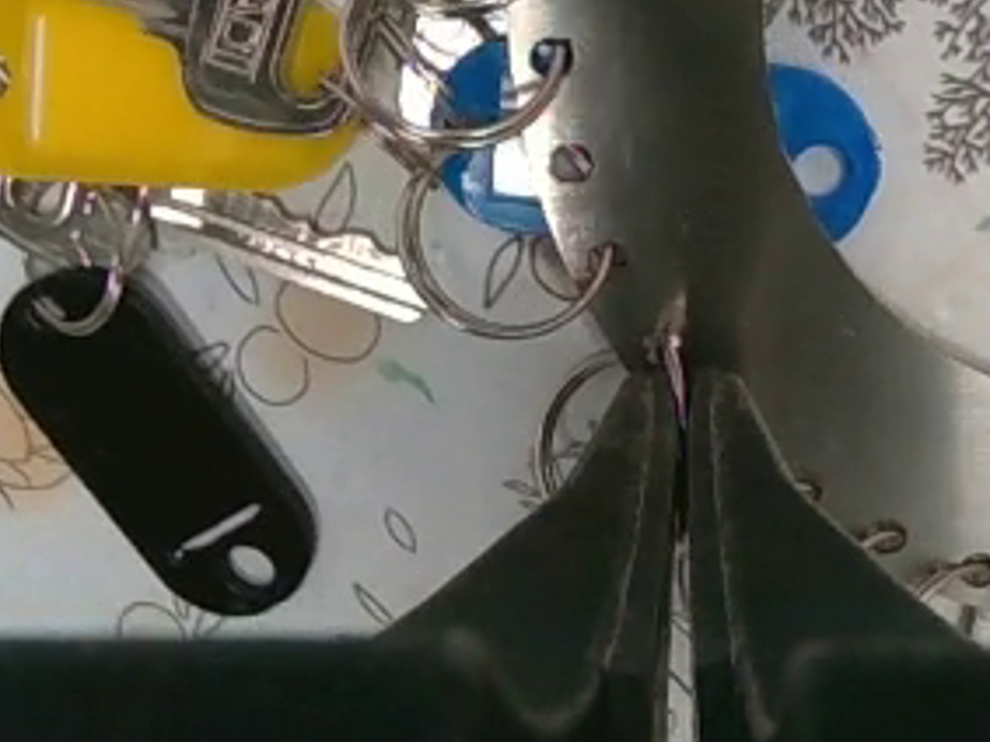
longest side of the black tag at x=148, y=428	5cm
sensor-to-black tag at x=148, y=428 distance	16cm
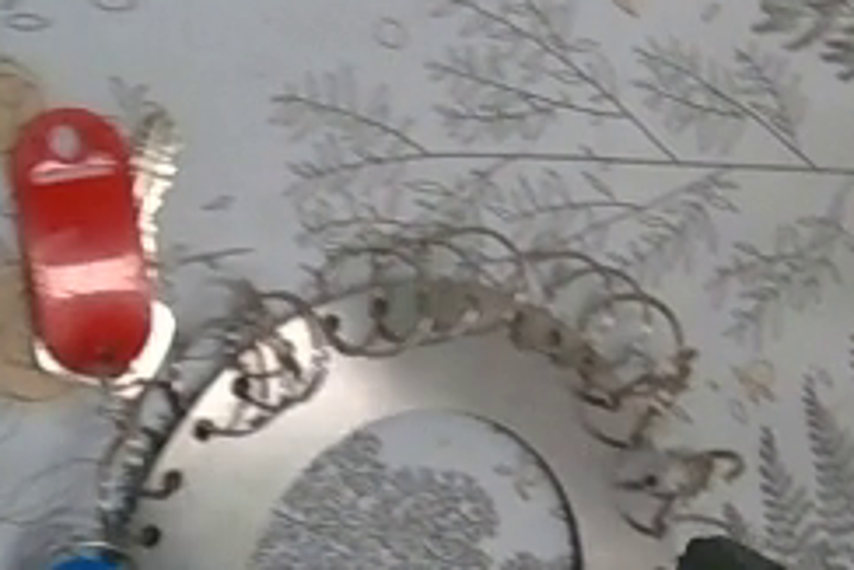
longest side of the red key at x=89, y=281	5cm
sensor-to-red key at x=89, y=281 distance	25cm
